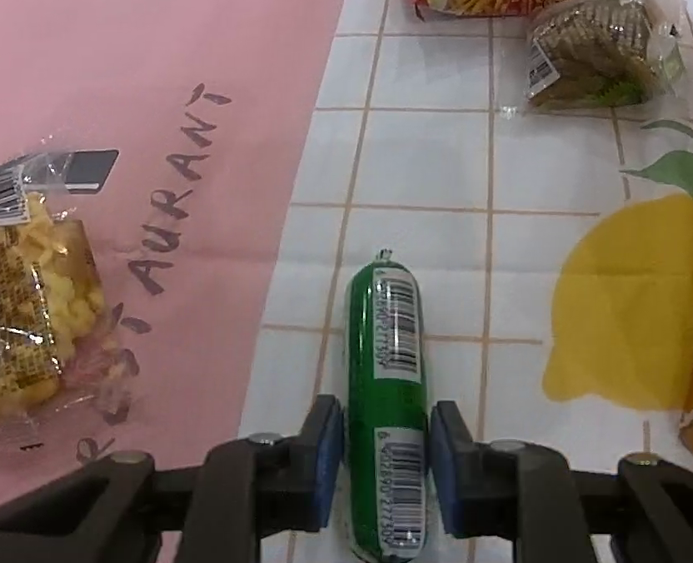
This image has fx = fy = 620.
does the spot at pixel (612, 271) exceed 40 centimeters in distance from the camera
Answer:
no
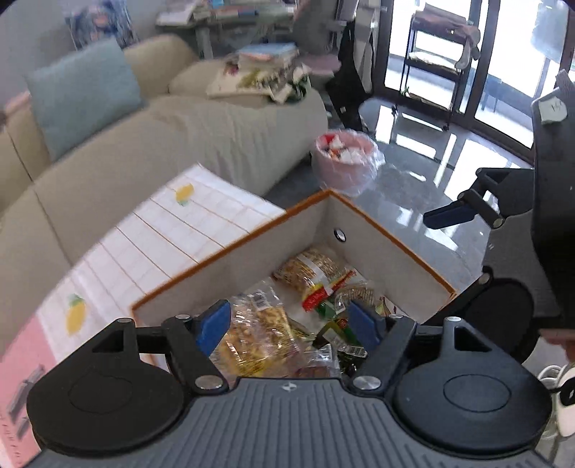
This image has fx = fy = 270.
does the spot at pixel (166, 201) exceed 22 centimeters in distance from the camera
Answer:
yes
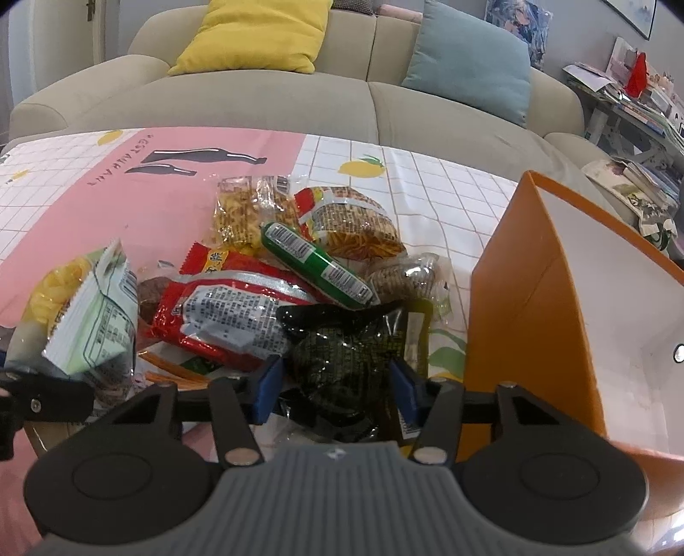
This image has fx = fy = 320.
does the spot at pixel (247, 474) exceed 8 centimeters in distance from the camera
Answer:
no
